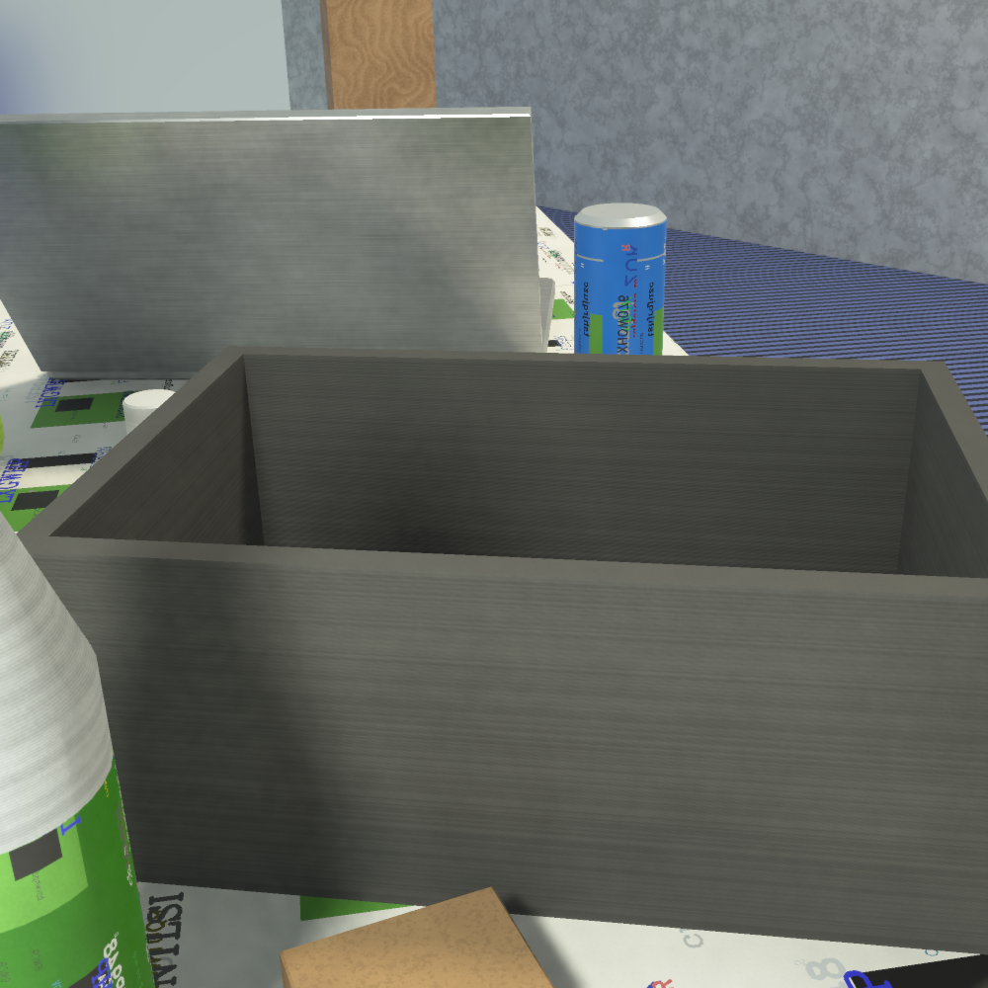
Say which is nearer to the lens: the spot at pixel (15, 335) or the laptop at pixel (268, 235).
That would be the laptop at pixel (268, 235).
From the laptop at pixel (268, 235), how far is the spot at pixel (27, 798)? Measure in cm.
Roughly 55.8 cm in a straight line.
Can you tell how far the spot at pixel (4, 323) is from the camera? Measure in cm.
Close to 102.8 cm.
